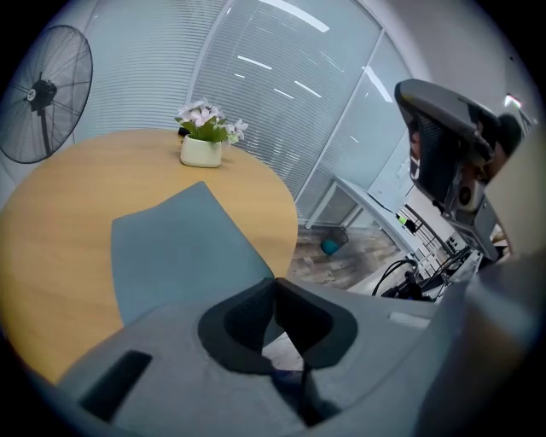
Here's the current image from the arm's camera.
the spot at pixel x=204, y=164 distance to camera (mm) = 337
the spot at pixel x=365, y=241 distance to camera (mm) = 2020
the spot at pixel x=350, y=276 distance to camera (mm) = 1276
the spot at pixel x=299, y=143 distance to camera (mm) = 975
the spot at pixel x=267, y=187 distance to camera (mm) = 401
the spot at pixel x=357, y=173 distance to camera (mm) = 1390
